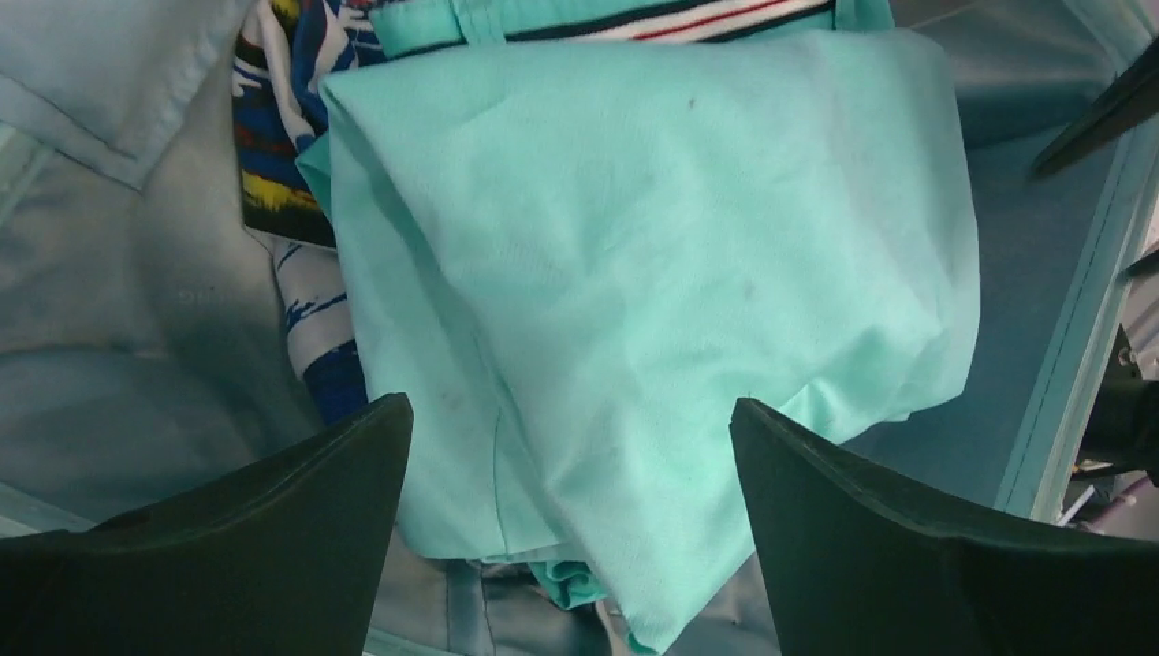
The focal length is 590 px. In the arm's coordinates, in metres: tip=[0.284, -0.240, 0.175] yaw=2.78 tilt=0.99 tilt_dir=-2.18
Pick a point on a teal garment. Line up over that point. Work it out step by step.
Teal garment: at (658, 233)
Going straight down, the gripper lands at: (555, 404)
Gap right in the image ≈ 0.027 m
Gap up in the image ≈ 0.049 m
Image right, in the arm's axes = (cos(yaw), sin(yaw)) = (cos(2.78), sin(2.78)) = (-0.935, 0.354)
Image up, in the arm's axes = (-sin(yaw), cos(yaw)) = (-0.354, -0.935)
Move = gap right · image right + gap up · image up = 0.027 · (-0.935, 0.354) + 0.049 · (-0.354, -0.935) = (-0.043, -0.036) m
Target = tip + move = (0.284, -0.240) + (-0.043, -0.036) = (0.241, -0.276) m
Length of the move = √((-0.043)² + (-0.036)²) = 0.056 m
Lined up before the move (within 0.02 m)? 0.056 ≥ 0.02, so no
